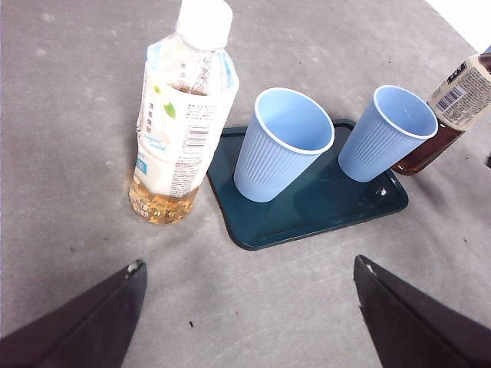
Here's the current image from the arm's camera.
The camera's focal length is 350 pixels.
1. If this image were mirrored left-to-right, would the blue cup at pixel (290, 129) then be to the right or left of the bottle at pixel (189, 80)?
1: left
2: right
1
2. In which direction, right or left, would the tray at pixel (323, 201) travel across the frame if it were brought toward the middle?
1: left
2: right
1
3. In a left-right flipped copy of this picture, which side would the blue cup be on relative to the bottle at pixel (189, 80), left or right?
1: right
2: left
2
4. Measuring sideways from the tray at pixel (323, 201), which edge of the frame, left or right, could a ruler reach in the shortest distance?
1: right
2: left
1
